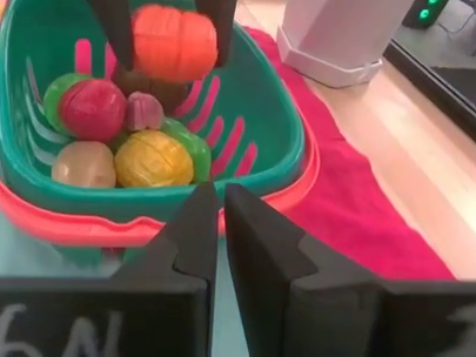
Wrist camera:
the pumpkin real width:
0.044 m.
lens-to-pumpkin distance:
0.199 m.
